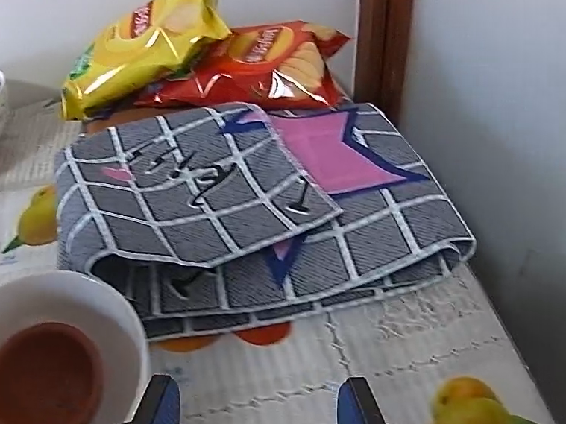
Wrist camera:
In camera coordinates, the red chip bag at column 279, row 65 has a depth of 37 cm.
